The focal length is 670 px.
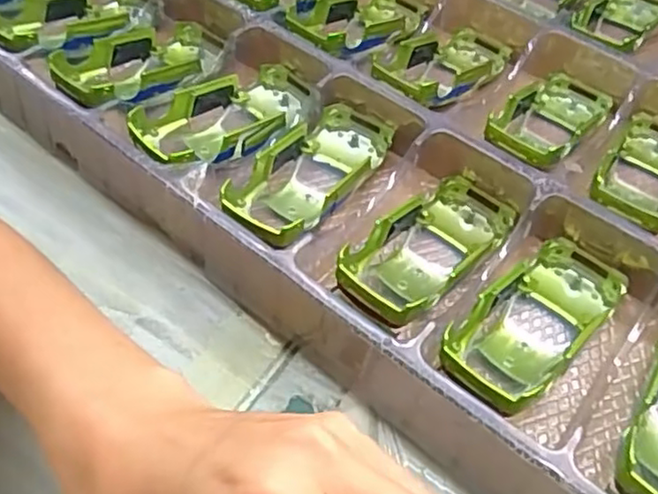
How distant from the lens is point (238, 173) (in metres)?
0.431

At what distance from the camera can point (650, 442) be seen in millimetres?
336

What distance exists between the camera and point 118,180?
1.356 ft

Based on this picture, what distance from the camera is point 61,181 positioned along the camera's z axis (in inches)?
17.20

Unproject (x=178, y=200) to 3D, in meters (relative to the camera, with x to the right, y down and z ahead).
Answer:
(-0.083, -0.027, 0.374)

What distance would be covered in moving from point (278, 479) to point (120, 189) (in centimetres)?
29.9

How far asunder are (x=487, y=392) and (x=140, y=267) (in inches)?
8.41

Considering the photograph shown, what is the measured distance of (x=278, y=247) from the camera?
361 millimetres

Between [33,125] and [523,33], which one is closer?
[33,125]

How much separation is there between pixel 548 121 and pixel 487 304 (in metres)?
0.204

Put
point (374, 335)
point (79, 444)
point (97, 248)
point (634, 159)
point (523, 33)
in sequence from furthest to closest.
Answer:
point (523, 33), point (634, 159), point (97, 248), point (374, 335), point (79, 444)

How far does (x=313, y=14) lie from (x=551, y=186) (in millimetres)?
242

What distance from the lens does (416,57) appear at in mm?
496

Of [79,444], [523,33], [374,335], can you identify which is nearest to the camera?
[79,444]

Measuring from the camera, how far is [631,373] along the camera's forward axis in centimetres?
36.7

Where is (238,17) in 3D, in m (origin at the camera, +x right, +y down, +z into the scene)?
(-0.070, -0.178, 0.504)

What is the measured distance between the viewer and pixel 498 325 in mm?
373

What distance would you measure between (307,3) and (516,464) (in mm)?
378

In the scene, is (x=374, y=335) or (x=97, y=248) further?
(x=97, y=248)

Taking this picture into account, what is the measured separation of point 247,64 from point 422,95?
150 millimetres

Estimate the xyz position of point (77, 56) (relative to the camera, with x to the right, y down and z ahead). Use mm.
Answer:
(-180, -138, 475)

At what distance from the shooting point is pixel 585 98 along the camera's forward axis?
498mm

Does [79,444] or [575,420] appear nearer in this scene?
[79,444]
